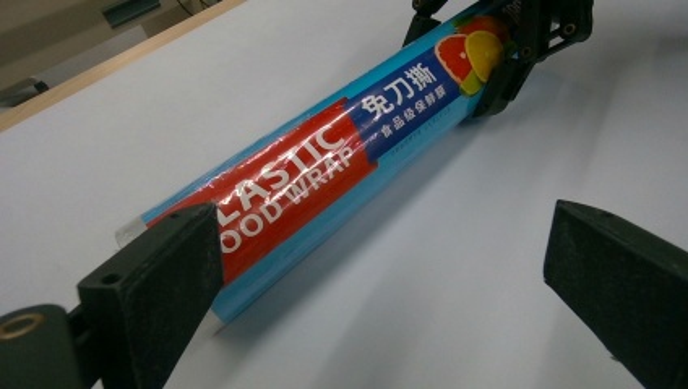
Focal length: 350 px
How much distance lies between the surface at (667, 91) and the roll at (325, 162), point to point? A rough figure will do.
25 centimetres
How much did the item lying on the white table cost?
The photo doesn't show its price, so I can't tell.
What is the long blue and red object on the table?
A roll of plastic food wrap
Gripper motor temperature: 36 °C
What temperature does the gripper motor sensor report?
36 °C
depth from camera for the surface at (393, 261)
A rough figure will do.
18 centimetres
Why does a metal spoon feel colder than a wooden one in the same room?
Metal conducts heat away from your hand faster than wood does.
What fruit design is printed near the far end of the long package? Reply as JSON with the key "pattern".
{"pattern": "citrus fruit slices"}
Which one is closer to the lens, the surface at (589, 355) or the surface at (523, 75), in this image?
The surface at (589, 355)
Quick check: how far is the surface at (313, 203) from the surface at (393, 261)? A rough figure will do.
5 centimetres
